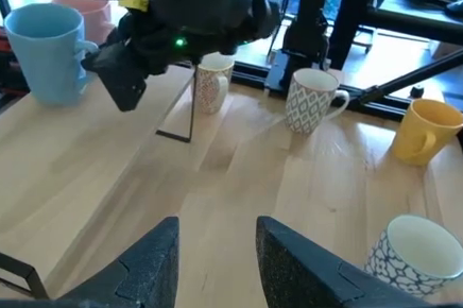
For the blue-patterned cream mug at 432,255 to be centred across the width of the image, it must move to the left.
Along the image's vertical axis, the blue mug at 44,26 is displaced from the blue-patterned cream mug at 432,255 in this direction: up.
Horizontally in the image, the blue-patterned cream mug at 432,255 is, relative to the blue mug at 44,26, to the right.
